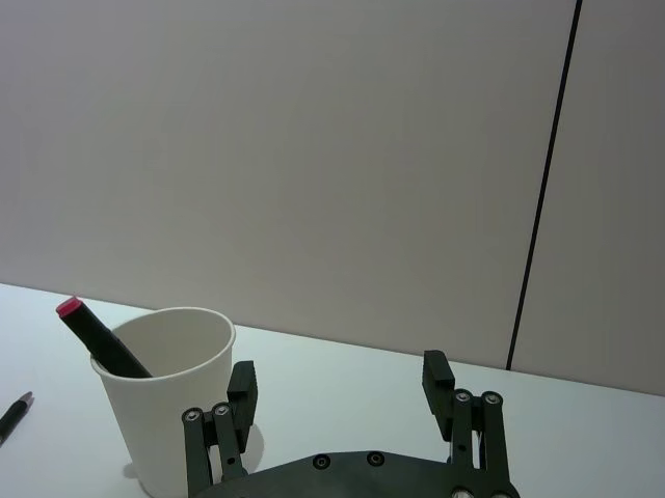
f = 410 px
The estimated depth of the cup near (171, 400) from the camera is 24 cm.
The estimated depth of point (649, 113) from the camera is 32 cm.
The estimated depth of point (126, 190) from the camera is 49 cm.
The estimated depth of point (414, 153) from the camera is 38 cm.
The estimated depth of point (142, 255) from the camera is 51 cm.
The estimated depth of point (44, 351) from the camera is 45 cm.
